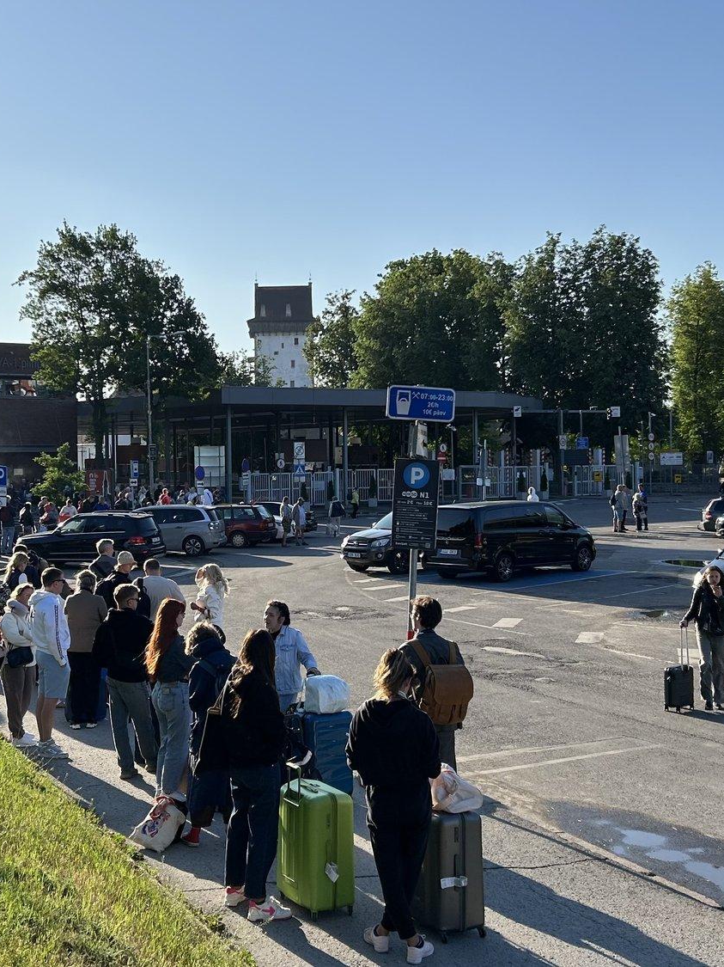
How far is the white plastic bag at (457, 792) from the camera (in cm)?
709.0
